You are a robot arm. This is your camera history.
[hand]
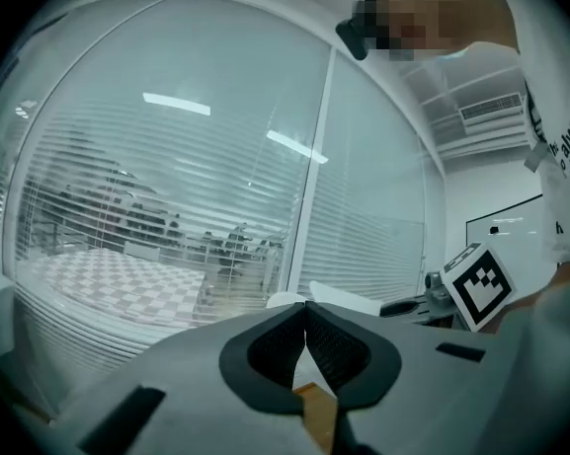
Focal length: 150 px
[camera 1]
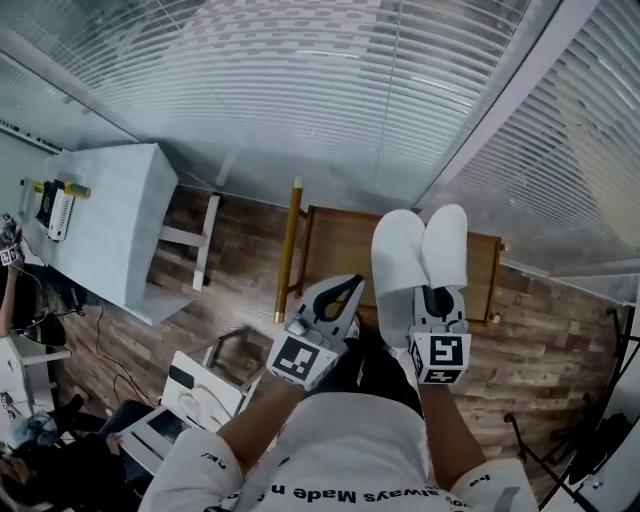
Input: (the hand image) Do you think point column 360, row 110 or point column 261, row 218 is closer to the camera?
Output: Point column 261, row 218.
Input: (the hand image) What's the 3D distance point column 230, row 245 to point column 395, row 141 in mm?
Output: Approximately 1090 mm.
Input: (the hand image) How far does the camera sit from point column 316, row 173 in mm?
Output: Approximately 454 mm.
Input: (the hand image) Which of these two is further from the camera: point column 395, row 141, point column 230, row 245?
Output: Point column 395, row 141.
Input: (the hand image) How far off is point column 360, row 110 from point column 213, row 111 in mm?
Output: Approximately 696 mm.
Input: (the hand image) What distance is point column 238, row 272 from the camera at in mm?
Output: Approximately 367 mm.
